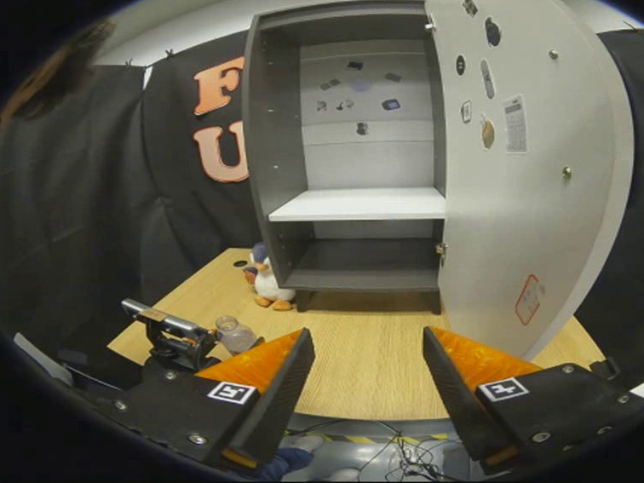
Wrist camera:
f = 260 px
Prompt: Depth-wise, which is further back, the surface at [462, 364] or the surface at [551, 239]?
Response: The surface at [551, 239] is further away.

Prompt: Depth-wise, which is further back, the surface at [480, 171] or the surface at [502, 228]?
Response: The surface at [480, 171] is further away.

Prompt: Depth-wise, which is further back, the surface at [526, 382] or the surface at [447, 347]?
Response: The surface at [447, 347] is further away.

